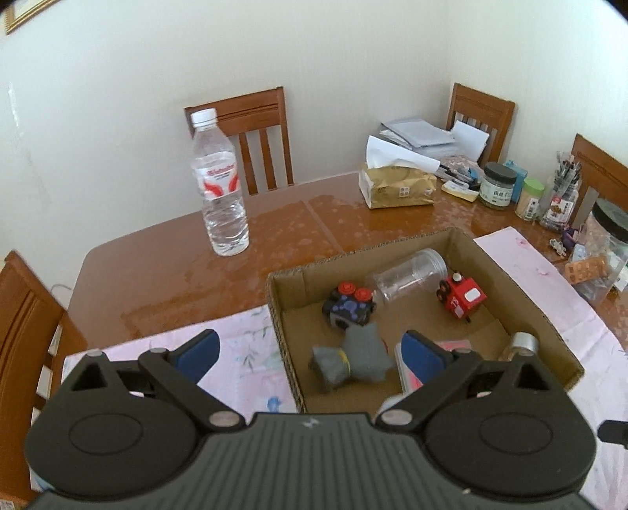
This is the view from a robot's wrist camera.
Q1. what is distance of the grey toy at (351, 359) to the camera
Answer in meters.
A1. 0.245 m

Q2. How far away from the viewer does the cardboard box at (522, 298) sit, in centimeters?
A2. 24.9 cm

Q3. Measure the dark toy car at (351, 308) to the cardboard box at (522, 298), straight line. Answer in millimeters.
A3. 189 mm

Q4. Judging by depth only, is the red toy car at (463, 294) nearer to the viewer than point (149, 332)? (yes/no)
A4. Yes

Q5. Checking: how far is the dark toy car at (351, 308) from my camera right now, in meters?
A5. 0.301 m

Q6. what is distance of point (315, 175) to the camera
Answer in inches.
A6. 52.0 in

